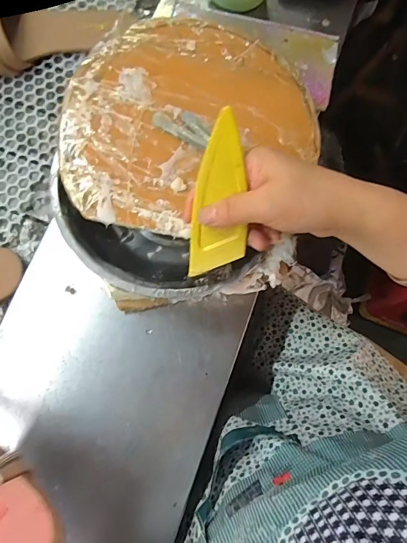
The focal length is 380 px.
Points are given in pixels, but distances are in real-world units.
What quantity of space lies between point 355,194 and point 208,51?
234 mm

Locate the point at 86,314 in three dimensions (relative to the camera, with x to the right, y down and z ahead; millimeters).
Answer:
(-124, 46, 407)

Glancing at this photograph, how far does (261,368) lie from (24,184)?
0.376 m

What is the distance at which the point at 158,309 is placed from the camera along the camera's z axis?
409 millimetres

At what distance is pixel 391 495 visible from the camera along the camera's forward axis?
225 millimetres

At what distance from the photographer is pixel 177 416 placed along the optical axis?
1.286 ft

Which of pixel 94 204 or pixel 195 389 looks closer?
pixel 94 204

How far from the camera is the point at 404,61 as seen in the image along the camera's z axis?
1.260 meters

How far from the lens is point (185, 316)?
0.408 meters

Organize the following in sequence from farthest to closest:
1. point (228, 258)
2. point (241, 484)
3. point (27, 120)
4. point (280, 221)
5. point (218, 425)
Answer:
point (27, 120) > point (218, 425) > point (241, 484) > point (228, 258) > point (280, 221)

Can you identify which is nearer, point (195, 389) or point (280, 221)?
point (280, 221)

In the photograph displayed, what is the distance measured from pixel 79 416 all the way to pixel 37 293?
13.7cm

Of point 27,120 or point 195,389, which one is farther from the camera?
point 27,120

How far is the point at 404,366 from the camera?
59.4 cm

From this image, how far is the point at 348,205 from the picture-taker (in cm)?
27.1

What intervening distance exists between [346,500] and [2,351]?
340 millimetres

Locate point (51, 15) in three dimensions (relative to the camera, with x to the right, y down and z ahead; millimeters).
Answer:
(-205, -346, 518)

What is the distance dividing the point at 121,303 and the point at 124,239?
0.068 meters

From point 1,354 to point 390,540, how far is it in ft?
1.201

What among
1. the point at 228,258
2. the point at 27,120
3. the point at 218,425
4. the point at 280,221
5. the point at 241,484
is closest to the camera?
the point at 280,221

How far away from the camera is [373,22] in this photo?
1.213 metres

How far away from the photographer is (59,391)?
1.259 ft

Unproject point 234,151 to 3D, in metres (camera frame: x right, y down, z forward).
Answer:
(0.023, -0.088, 0.283)
